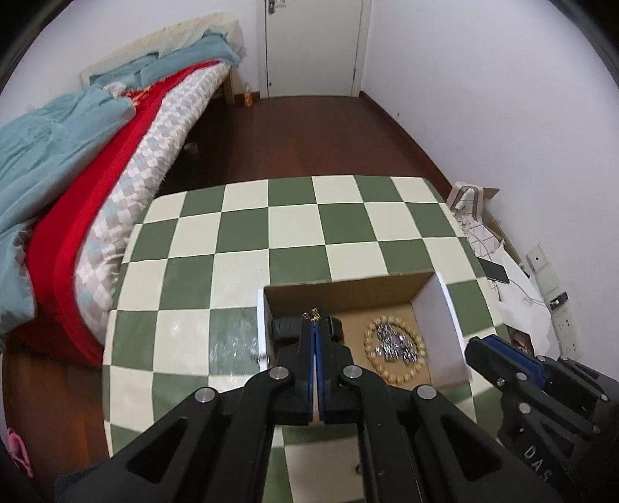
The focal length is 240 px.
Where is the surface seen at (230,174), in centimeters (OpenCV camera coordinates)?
(-41.2, -45.0, 110.7)

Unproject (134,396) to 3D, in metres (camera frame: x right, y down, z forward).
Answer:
(-0.213, 0.161, 0.191)

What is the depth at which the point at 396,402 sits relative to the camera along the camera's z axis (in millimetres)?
65

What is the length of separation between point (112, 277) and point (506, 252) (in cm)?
115.0

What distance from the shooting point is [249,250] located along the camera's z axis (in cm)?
31.2

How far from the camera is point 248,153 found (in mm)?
1222

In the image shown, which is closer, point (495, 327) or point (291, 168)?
point (495, 327)

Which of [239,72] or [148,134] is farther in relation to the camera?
[239,72]

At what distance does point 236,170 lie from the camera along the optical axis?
1125mm

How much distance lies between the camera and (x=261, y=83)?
5.396 ft

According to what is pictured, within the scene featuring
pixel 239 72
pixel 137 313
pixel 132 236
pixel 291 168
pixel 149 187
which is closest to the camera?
pixel 137 313

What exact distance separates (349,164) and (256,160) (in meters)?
0.503

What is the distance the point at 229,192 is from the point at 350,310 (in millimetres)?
275

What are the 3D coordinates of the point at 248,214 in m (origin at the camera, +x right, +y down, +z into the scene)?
(-0.096, -0.074, 0.348)

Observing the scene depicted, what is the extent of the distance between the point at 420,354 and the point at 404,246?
0.157 meters

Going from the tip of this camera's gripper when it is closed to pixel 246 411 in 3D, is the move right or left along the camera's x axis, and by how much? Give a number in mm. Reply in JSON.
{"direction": "left", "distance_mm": 18}

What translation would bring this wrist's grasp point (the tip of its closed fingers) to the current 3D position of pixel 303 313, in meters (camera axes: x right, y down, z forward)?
(-0.008, 0.020, 0.123)

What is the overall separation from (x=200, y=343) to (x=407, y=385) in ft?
0.780

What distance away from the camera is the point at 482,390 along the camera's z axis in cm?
21.2

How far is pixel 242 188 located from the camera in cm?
38.1

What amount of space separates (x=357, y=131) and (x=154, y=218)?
149.1 cm

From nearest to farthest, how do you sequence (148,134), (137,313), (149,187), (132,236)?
(137,313), (132,236), (149,187), (148,134)

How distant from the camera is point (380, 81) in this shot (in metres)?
1.451

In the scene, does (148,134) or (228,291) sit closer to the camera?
(228,291)

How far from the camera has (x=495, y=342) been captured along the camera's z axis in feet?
0.392

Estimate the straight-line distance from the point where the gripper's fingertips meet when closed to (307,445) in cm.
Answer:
16.0

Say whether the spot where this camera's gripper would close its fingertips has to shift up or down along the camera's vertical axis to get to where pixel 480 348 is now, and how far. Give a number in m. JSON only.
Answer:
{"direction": "down", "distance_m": 0.020}
